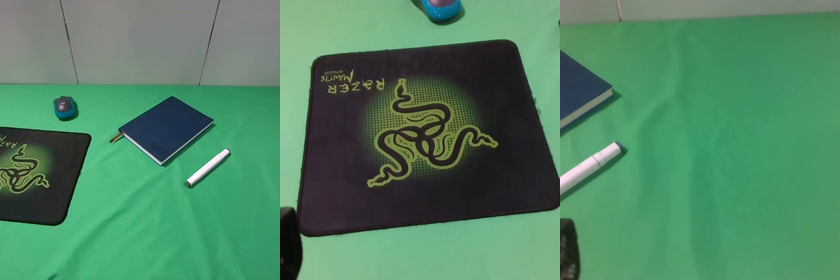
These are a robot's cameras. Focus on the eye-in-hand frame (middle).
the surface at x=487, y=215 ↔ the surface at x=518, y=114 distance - 13 cm
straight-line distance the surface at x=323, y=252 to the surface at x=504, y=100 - 26 cm
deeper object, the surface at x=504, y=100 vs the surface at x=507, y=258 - The surface at x=504, y=100
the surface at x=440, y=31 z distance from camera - 48 cm
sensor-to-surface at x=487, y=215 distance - 34 cm
